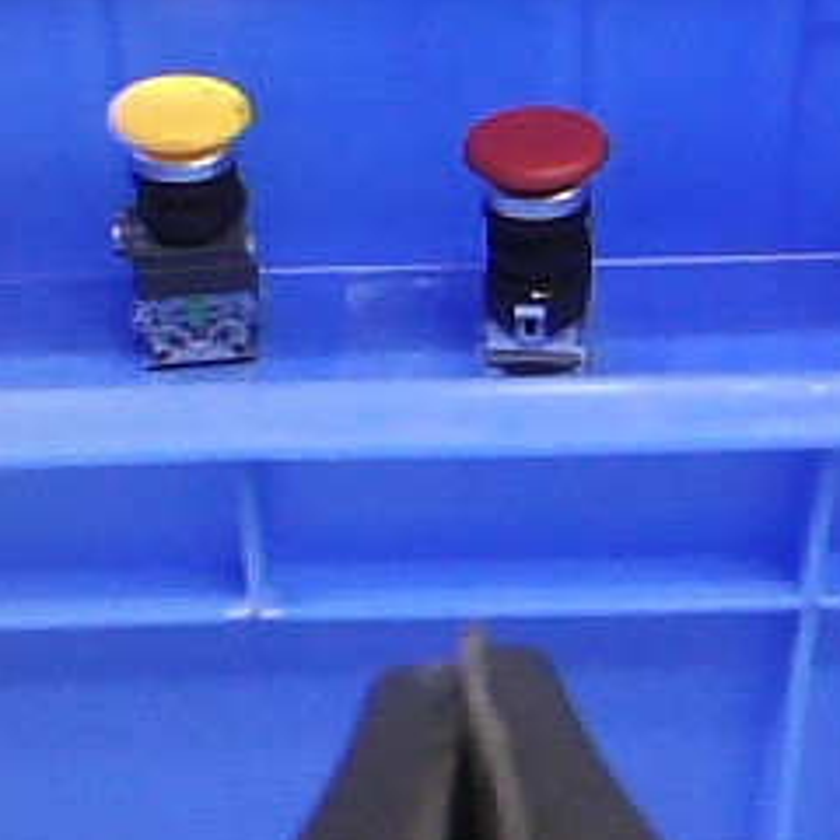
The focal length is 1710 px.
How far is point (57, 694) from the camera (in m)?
0.22
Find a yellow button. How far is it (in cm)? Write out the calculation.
Pixel: (180, 113)
Opposite edges: (110, 119), (250, 119)
Size in pixels = 250 - 110 = 140 px
True size ≈ 3.6 cm
Distance = focal length · true size / size in pixels = 1710 · 3.6 / 140 = 44.0 cm
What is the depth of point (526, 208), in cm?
43.0
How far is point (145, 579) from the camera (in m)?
0.21
